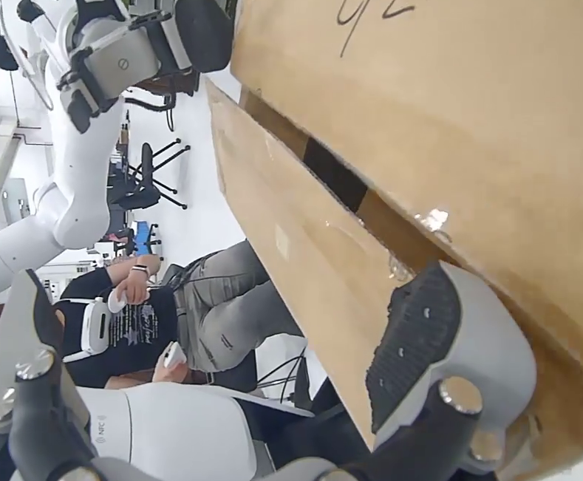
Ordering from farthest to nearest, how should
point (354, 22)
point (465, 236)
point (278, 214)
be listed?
1. point (278, 214)
2. point (354, 22)
3. point (465, 236)

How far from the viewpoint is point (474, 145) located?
0.116 m

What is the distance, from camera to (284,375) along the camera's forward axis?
1.116m

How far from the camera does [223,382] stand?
46.10 inches

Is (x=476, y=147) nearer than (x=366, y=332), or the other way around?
(x=476, y=147)

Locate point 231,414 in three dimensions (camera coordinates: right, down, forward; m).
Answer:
(-0.096, 0.279, 0.538)

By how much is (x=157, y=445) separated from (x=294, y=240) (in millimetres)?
394

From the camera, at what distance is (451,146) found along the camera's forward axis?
0.405ft

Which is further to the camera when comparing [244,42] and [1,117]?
[1,117]

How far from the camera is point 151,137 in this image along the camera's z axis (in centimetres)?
394.3

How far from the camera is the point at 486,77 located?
112 mm

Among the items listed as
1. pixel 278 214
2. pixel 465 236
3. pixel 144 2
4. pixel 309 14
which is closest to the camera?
pixel 465 236

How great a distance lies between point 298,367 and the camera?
1.072 m

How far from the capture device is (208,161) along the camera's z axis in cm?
280.6

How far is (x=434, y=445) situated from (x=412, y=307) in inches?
1.34

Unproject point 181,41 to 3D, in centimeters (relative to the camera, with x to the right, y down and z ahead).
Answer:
(-8.9, -16.0, 27.4)

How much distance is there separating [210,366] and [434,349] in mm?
1133

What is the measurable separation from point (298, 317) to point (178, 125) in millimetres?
3700

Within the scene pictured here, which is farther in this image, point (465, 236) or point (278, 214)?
point (278, 214)

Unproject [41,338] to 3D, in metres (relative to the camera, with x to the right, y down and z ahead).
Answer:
(-0.064, 0.025, 0.079)

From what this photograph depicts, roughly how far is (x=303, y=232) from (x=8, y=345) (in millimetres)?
164

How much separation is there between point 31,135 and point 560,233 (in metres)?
6.803

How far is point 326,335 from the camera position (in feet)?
0.686
